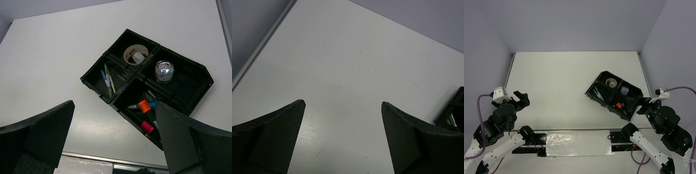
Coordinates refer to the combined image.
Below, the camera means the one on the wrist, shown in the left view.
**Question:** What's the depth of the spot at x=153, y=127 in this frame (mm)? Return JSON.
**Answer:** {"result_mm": 395}

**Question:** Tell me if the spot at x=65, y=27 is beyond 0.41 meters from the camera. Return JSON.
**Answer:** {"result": true}

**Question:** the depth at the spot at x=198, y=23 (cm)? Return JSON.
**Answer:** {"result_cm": 52.6}

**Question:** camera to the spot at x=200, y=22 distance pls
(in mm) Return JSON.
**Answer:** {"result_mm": 528}

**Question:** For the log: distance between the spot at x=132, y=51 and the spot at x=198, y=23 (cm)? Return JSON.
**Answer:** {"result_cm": 27.3}

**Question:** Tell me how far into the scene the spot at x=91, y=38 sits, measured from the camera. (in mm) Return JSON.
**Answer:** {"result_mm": 635}

